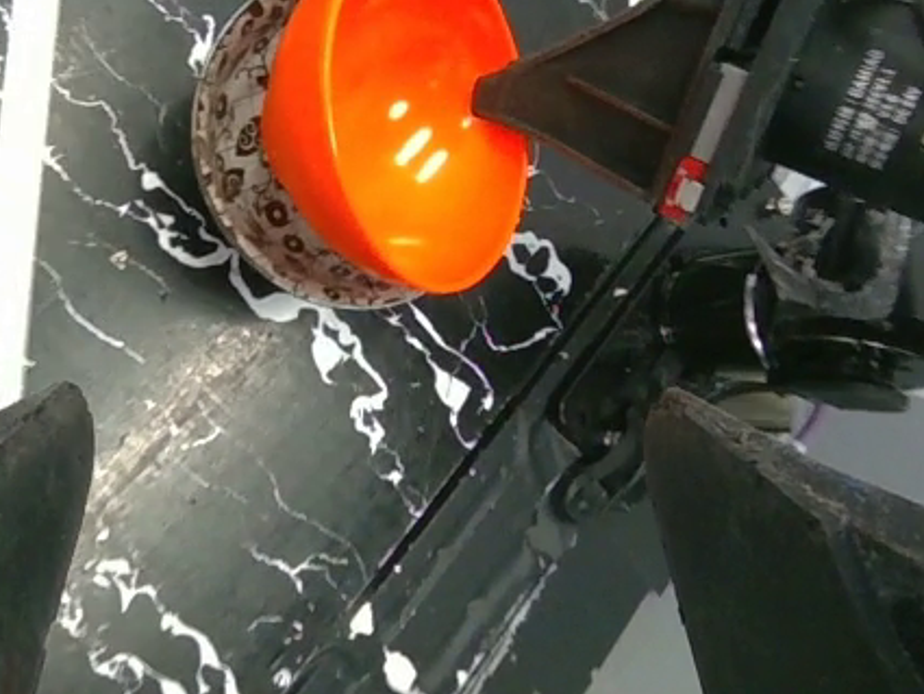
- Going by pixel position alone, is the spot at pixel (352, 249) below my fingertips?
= no
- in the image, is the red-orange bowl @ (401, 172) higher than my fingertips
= yes
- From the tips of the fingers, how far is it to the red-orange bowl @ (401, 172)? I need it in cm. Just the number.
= 20
